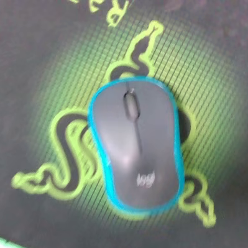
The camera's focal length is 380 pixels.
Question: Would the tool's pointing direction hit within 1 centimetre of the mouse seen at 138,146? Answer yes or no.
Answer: No.

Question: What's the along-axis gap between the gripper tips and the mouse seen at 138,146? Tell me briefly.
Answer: I'd say 11.8 centimetres.

